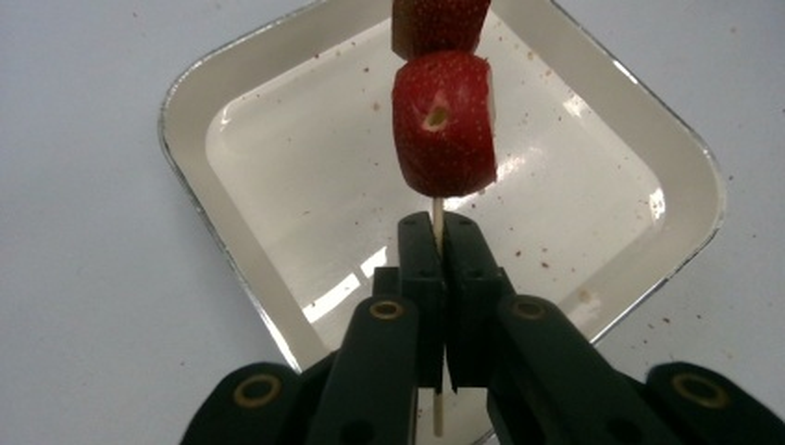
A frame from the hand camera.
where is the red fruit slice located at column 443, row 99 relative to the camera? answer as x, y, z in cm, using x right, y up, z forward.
(1.0, 2.3, 7.6)

